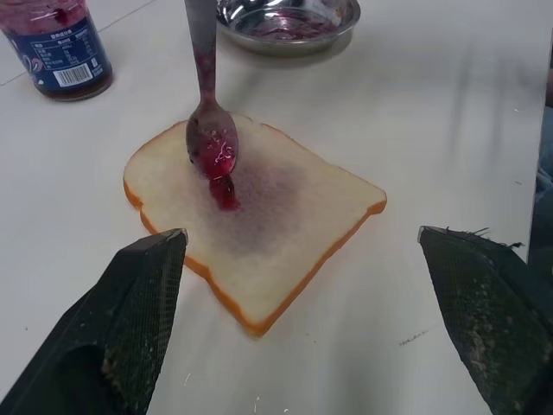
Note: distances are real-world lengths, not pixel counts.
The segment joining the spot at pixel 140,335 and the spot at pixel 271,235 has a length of 4.2 inches.
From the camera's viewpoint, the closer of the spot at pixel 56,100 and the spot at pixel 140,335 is the spot at pixel 140,335.
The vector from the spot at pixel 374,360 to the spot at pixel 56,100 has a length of 11.1 inches.
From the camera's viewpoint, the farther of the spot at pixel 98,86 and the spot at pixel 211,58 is the spot at pixel 98,86.
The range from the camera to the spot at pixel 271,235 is 6.8 inches.
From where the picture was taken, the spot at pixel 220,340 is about 6.0 inches away.
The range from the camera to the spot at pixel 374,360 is 5.9 inches.
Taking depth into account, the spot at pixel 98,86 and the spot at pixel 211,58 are 6.1 inches apart.
